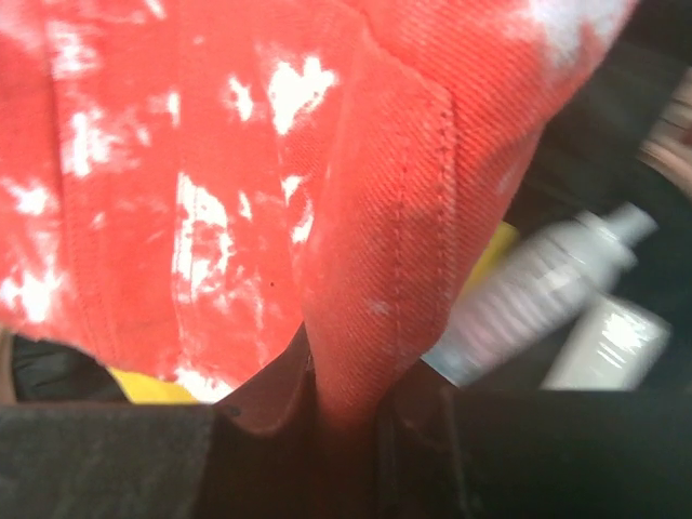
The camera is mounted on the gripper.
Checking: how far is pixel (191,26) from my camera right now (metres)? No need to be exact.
About 0.17m from the camera.
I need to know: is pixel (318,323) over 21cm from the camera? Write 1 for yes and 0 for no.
0
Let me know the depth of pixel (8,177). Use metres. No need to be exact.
Pixel (8,177) sits about 0.19m away.
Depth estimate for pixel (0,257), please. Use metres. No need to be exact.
Roughly 0.20m from the viewpoint.
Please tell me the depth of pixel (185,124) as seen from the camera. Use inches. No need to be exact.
Maybe 7in.
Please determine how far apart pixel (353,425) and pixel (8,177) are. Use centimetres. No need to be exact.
Straight line: 18cm.
